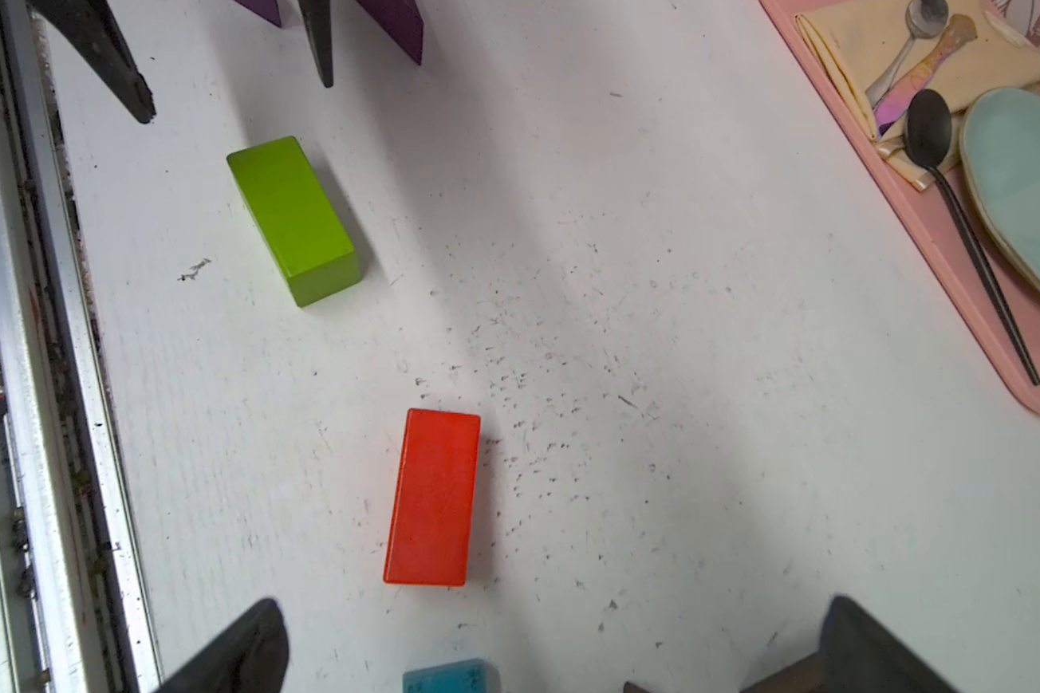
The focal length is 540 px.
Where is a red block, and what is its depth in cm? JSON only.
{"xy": [440, 452], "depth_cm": 21.1}
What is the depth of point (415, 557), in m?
0.20
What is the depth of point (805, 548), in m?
0.27
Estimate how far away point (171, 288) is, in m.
0.23
